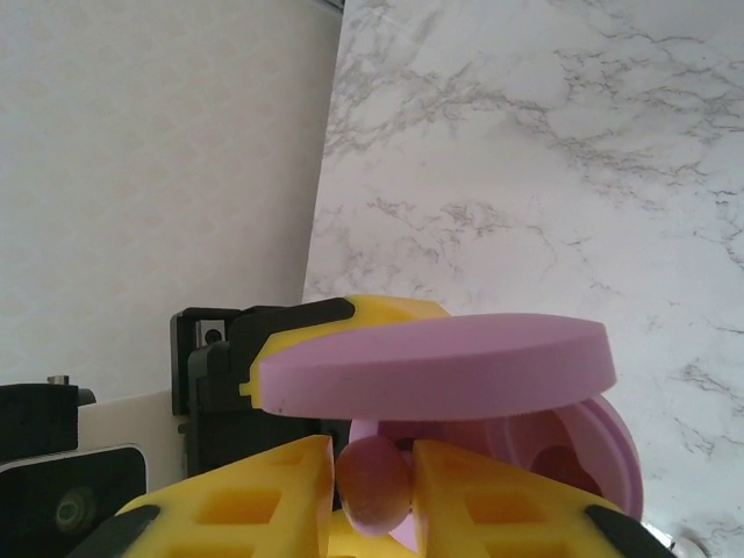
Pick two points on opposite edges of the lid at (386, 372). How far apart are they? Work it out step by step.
Actual size ≈ 5.2 cm
Endpoints: (260, 381), (610, 358)
Size in pixels = √((610 - 260)² + (381 - 358)²) = 351 px
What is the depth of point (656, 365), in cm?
33.0
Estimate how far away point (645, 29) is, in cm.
35.4
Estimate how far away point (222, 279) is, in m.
0.716
